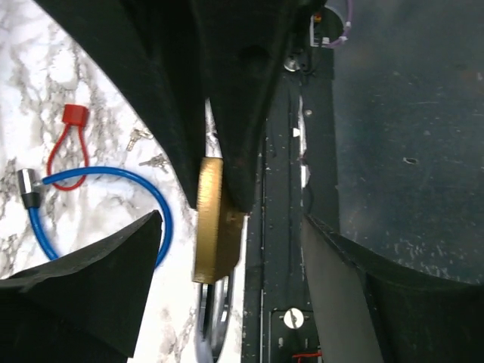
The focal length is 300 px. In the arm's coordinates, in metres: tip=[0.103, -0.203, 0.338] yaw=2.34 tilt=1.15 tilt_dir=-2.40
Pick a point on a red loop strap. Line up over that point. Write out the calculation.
Red loop strap: at (74, 116)
Where the gripper would land: (231, 222)
Gap right in the picture ≈ -0.252 m
Gap up in the picture ≈ 0.212 m
Picture right, in the arm's axes = (cos(yaw), sin(yaw)) = (cos(2.34), sin(2.34)) = (-0.696, 0.718)
Picture up, in the arm's axes = (-sin(yaw), cos(yaw)) = (-0.718, -0.696)
Move = gap right × picture right + gap up × picture up = -0.252 × (-0.696, 0.718) + 0.212 × (-0.718, -0.696) = (0.023, -0.328) m
New position = tip + move = (0.103, -0.203) + (0.023, -0.328) = (0.126, -0.531) m
Distance to move = √(0.023² + (-0.328)²) = 0.329 m
Lined up already (within 0.02 m)? 0.329 ≥ 0.02, so no
